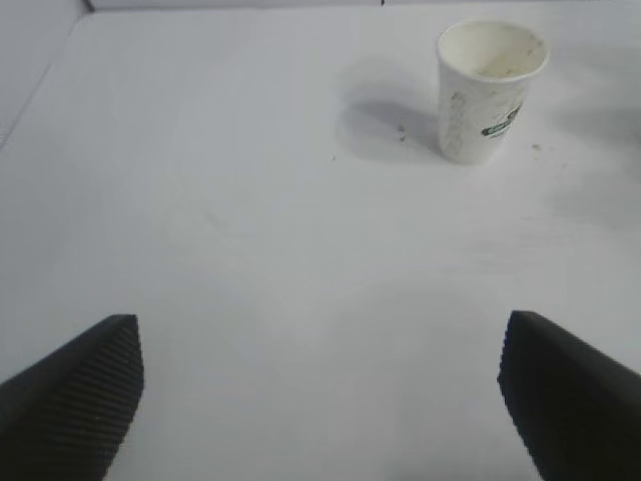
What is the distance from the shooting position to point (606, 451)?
85mm

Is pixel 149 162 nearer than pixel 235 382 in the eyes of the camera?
No

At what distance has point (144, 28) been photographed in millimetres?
660

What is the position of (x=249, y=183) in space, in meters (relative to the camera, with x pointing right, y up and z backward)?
(-0.071, 0.040, -0.481)

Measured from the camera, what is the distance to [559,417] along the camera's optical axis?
0.100 metres

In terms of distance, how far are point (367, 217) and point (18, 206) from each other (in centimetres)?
32.5

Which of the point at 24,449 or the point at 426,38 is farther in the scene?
the point at 426,38

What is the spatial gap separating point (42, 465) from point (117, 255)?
0.385 meters

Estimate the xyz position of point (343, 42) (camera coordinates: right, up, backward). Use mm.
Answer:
(19, 216, -605)

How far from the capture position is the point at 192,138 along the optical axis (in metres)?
0.524

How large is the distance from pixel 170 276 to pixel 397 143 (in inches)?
9.51

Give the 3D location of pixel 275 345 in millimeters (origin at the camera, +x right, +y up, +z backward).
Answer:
(-37, -87, -381)

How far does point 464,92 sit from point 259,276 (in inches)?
8.51

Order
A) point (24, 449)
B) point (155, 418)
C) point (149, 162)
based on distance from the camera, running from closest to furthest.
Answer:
point (24, 449)
point (155, 418)
point (149, 162)

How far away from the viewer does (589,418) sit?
0.296 feet

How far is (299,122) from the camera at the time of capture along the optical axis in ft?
1.732

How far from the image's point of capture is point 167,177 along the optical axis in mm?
493

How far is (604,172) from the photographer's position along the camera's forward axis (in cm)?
45.6

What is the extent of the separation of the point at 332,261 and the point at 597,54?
37.6cm

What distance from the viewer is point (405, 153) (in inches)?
19.28

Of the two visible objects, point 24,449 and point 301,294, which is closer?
point 24,449

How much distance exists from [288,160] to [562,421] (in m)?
0.417

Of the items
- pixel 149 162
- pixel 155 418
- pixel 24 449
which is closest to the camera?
pixel 24 449
